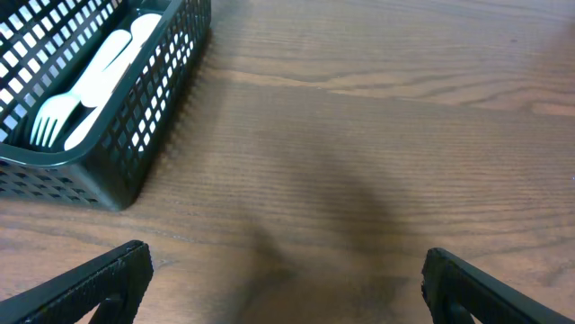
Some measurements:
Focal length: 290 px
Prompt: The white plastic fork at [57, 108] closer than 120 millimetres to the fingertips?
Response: No.

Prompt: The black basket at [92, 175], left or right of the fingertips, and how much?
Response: Maybe 11 centimetres left.

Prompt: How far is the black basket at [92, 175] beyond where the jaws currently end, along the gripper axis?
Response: Looks like 7 centimetres.

